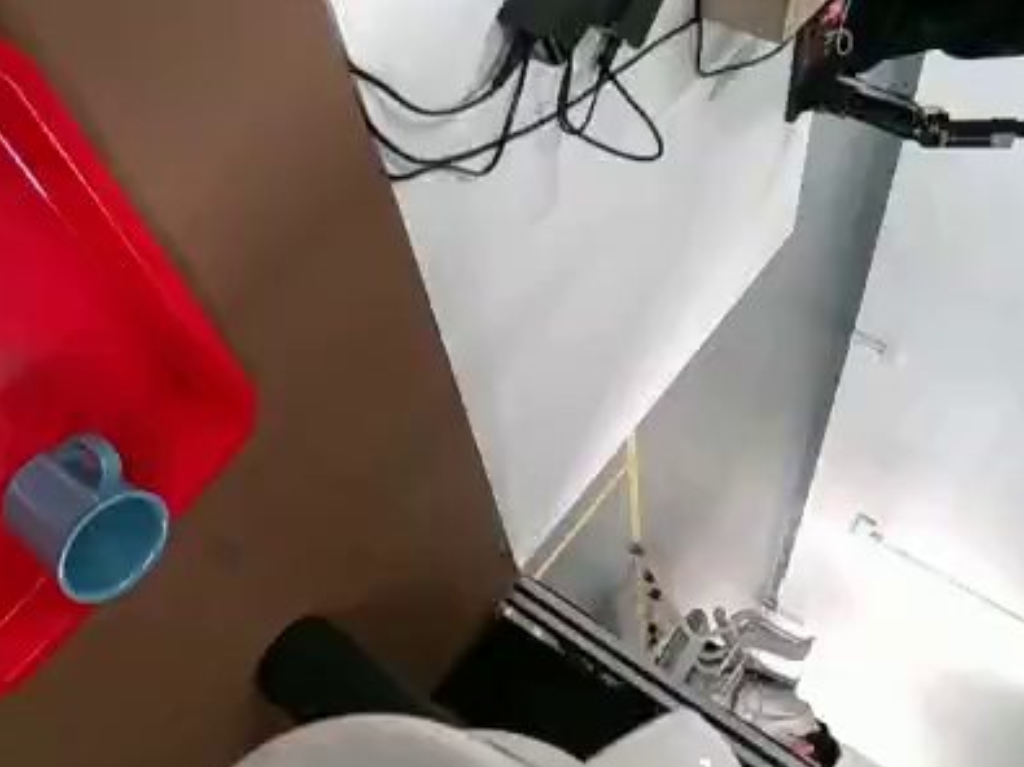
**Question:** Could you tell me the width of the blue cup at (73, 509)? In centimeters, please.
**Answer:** Approx. 6.6 centimeters.

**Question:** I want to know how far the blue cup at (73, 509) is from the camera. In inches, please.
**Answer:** Approx. 21.9 inches.

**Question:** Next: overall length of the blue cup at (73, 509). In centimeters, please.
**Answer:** Approx. 9.3 centimeters.

